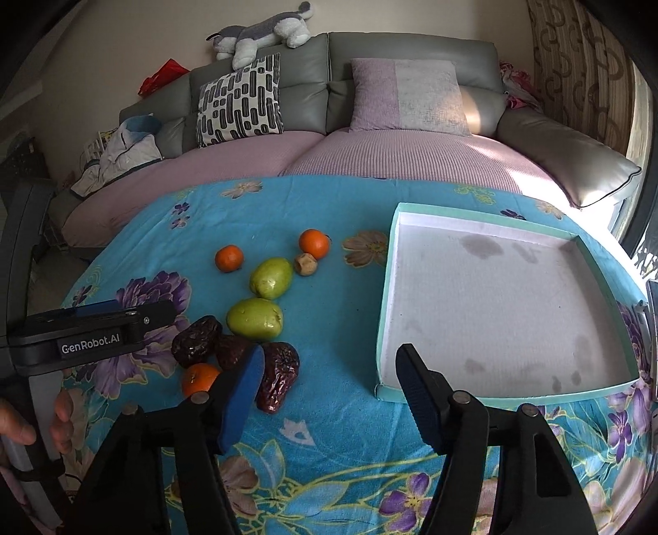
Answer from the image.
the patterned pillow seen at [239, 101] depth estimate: 742 millimetres
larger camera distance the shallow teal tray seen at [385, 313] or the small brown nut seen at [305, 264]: The small brown nut
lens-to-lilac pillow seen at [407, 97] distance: 616 millimetres
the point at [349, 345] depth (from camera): 204 millimetres
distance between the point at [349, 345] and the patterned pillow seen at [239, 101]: 990 millimetres
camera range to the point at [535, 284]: 215 millimetres
